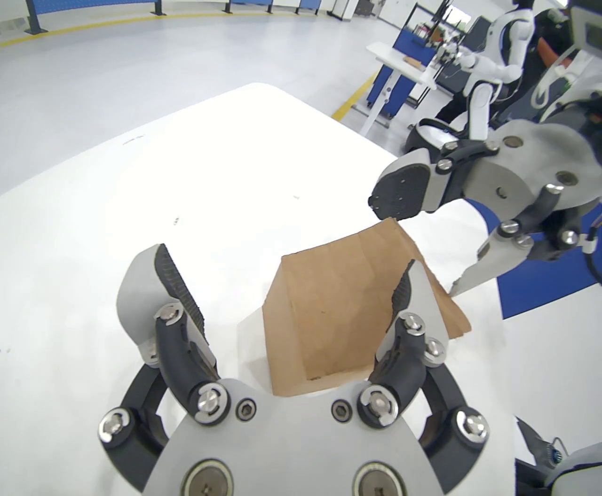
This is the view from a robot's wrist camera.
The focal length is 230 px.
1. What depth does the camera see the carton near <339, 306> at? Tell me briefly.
The camera is separated from the carton near <339, 306> by 13.0 cm.
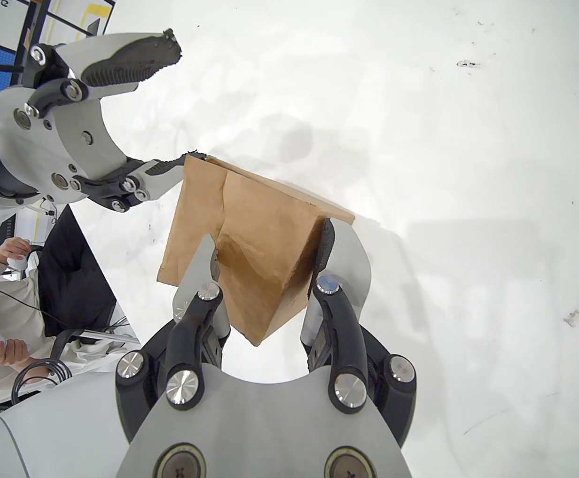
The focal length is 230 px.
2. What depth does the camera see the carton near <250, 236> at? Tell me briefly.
The camera is separated from the carton near <250, 236> by 11.1 cm.
